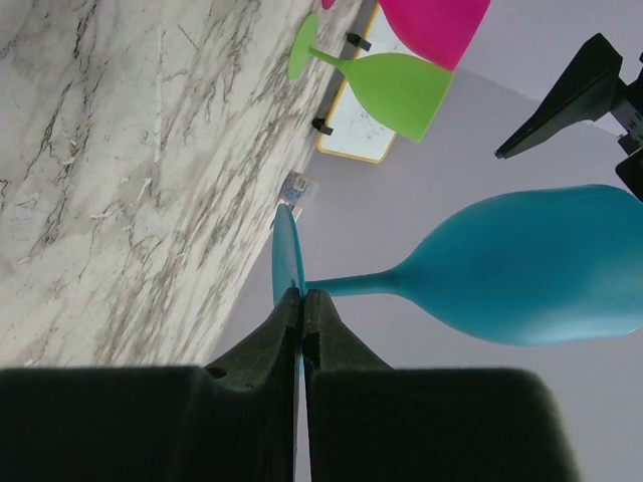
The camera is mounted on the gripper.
Of point (527, 317) and point (475, 347), which one is farther from the camera? point (475, 347)
Point (537, 312) is how far from the camera? approx. 166 mm
I want to know how far point (589, 124) is from the camera. approx. 845 mm
Which is the far one, point (602, 113) or point (270, 200)? point (270, 200)
How far into the scene is point (140, 115), counting from the camera? approx. 229 mm
How far do you reckon point (270, 200) is from point (589, 124)? approx. 711 mm
